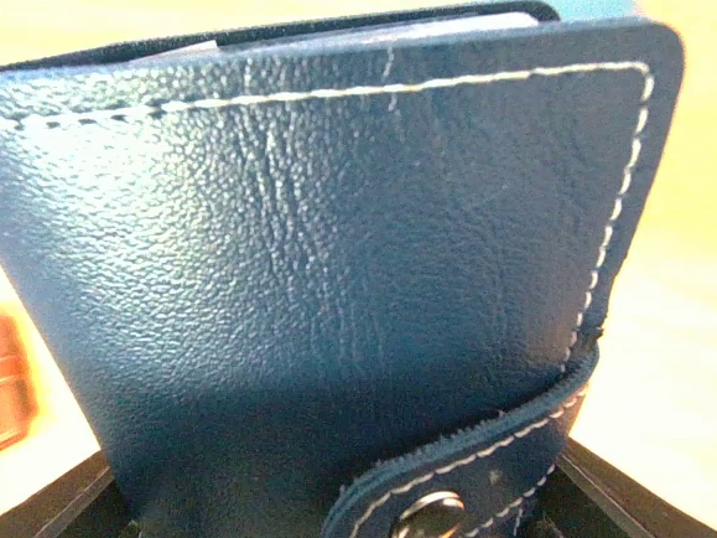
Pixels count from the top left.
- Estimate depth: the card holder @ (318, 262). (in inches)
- 1.9 in
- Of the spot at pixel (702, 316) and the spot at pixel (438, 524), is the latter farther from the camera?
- no
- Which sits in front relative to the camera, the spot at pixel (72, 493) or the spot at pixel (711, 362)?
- the spot at pixel (72, 493)
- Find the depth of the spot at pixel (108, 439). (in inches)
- 2.3 in
